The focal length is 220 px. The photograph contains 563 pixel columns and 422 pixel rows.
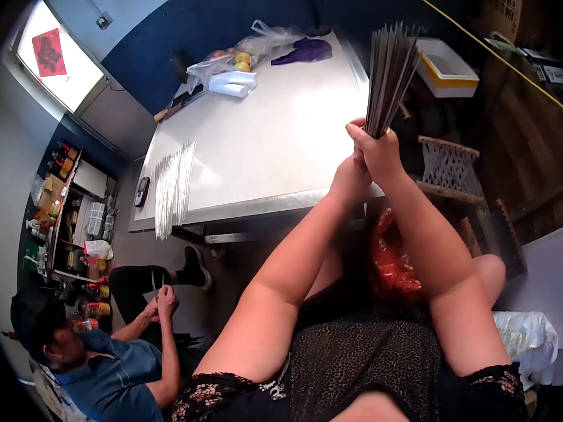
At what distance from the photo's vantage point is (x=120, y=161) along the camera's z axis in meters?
1.606

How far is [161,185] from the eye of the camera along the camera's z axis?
640 mm

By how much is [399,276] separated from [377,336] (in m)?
0.359

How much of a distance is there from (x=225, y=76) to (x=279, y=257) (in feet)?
2.278

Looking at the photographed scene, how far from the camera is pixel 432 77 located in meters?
0.599

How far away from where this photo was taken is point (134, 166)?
5.477 ft

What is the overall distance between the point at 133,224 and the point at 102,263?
1.238 m

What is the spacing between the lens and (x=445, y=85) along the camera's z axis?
57.7cm

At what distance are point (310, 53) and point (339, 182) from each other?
22.43 inches

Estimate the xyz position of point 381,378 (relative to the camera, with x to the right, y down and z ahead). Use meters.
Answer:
(0.115, 0.207, 0.182)

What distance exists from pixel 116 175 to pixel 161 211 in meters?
1.703

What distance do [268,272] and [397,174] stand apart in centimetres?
24.4

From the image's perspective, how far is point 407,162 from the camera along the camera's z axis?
0.965 meters

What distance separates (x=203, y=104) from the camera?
0.726 metres

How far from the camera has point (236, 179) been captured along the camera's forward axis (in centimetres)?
54.1

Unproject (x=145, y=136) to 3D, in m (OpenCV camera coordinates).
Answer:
(-1.268, -0.664, 1.620)

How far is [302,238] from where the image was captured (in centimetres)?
33.7

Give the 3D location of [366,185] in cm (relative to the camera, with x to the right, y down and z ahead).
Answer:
(15.4, -4.6, 36.9)
